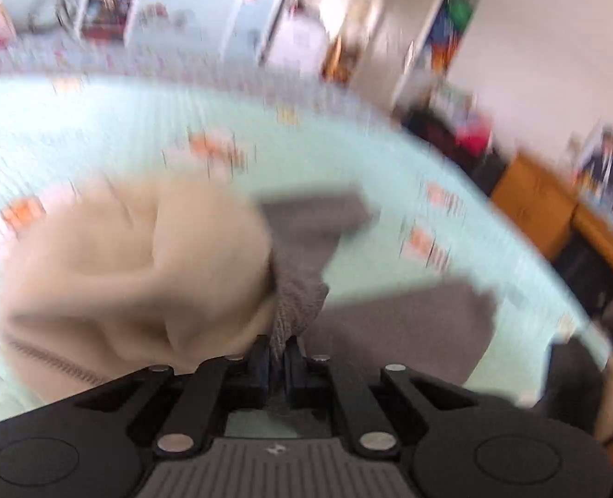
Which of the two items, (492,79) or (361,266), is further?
(492,79)

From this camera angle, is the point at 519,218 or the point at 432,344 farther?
the point at 519,218

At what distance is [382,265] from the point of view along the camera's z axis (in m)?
0.444

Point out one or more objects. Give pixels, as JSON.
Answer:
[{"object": "grey sweatpants", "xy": [403, 329]}]

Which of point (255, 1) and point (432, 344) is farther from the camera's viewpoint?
point (255, 1)

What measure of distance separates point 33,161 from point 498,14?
9.113 ft

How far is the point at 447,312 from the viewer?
391mm

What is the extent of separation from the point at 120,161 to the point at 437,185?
2.496ft

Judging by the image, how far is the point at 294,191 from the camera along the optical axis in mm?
520

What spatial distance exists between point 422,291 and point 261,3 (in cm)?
230.2

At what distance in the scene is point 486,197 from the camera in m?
1.476

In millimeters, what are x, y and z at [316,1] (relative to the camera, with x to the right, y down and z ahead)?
(132, -2034, 2305)

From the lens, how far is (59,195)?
0.317 meters

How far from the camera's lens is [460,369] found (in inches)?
12.70

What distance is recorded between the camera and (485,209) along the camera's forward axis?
905mm

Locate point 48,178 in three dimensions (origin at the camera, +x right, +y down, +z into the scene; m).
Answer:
(-0.315, -0.091, 0.332)

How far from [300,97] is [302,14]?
1.454 metres

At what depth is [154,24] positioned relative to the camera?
172.6 centimetres
